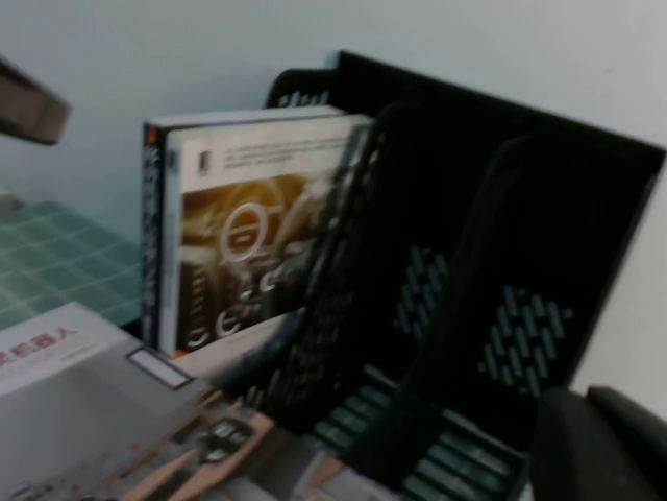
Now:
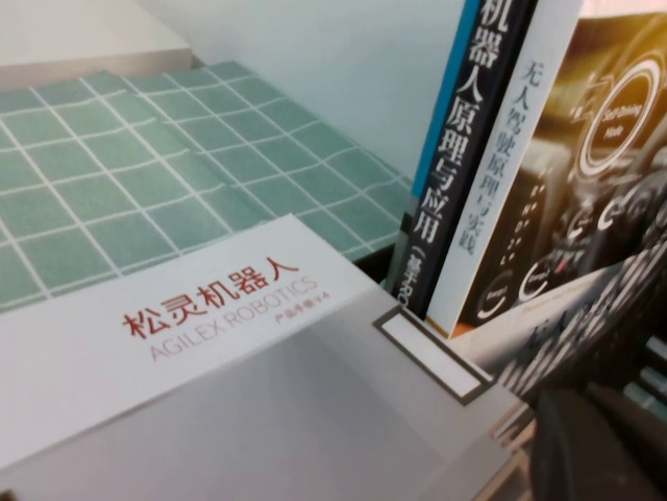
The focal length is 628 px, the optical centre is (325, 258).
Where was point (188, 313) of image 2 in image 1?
[4, 361]
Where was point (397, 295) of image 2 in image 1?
[143, 340]
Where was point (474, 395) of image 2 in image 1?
[182, 385]
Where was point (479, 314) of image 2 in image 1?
[189, 343]
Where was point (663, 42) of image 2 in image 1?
[254, 193]
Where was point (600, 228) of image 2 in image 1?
[263, 290]
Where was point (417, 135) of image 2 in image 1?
hidden
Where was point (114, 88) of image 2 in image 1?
out of view
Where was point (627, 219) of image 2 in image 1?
[286, 284]
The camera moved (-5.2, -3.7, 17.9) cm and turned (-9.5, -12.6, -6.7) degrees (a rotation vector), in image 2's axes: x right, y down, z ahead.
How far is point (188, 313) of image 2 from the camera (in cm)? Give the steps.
Match in image 1: (4, 361)
Lens distortion: small
Without the rotation = (4, 361) rotated by (9.5, 12.6, 6.7) degrees = (162, 225)
Shift in y = 225 - 313 = -88 px
Pixels from centre = 225 - 258 = -33 px
Depth = (focal length * move down - pixels from centre * move ahead) / shift = (628 * (-3.7) - (-33) * 17.9) / (-88) = (-2323.6 - (-590.7)) / (-88) = -1732.9 / (-88) = 19.7 cm
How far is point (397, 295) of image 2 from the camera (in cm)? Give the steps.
Match in image 1: (143, 340)
Lens distortion: small
Without the rotation = (143, 340) rotated by (9.5, 12.6, 6.7) degrees = (285, 221)
Shift in x = 285 - 397 = -112 px
Pixels from centre = 285 - 325 = -40 px
Depth = (focal length * move right - pixels from centre * move ahead) / shift = (628 * (-5.2) - (-40) * 17.9) / (-112) = (-3265.6 - (-716)) / (-112) = -2549.6 / (-112) = 22.8 cm
